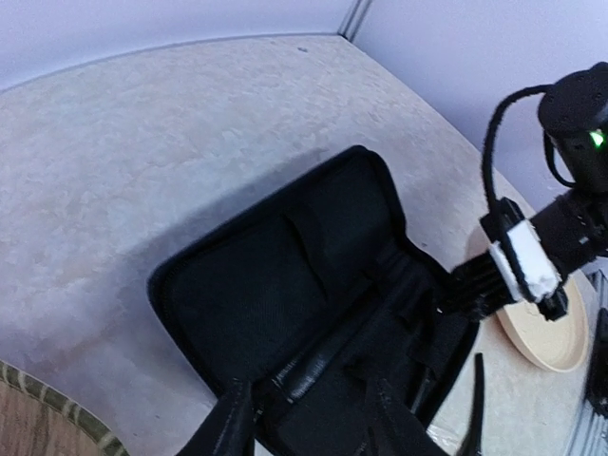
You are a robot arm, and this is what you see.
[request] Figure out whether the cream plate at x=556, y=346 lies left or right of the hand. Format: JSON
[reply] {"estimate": "right"}
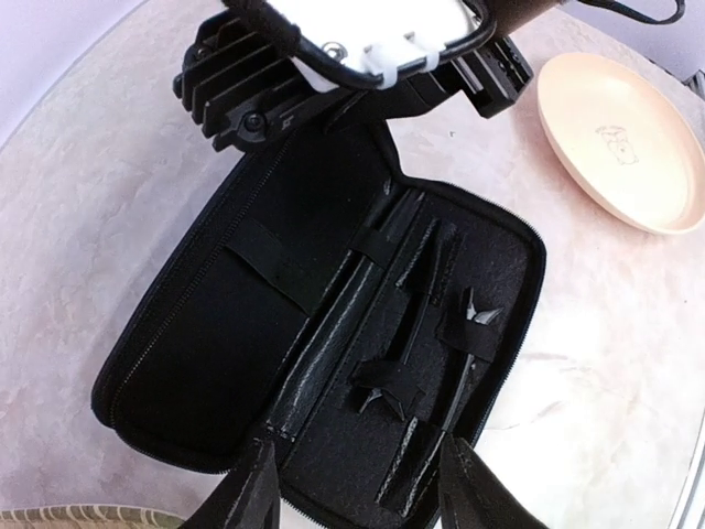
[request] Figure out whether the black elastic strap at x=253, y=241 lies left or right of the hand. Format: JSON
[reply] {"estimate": "left"}
